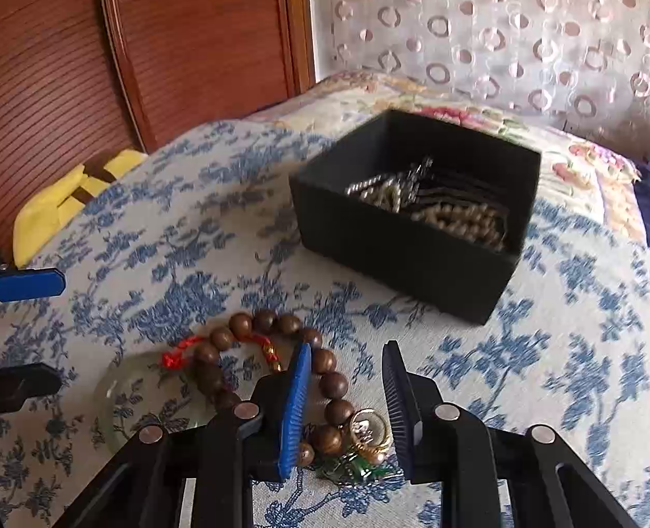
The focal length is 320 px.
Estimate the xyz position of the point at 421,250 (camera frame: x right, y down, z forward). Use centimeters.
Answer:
(4.6, -0.7, 15.0)

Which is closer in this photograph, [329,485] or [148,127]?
[329,485]

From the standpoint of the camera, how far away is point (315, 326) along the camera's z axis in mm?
174

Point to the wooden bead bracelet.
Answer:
(335,381)

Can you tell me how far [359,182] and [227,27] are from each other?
3.330 ft

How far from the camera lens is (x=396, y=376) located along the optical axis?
0.094 m

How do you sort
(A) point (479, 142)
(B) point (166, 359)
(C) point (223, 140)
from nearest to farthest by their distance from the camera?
1. (B) point (166, 359)
2. (A) point (479, 142)
3. (C) point (223, 140)

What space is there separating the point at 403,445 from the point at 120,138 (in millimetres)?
982

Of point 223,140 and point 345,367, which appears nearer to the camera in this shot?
point 345,367

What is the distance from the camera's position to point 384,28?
5.256 ft

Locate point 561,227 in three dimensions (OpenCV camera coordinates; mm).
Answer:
(190, -31, 205)

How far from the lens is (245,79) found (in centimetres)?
100.8

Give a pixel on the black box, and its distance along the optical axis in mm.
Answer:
(399, 254), 161 mm

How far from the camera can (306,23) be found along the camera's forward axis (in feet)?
5.728

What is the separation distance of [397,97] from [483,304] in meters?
1.207

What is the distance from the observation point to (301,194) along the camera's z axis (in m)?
0.176

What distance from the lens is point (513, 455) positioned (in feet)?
0.194

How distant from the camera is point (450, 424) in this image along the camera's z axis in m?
0.068

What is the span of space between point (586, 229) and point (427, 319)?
0.177m
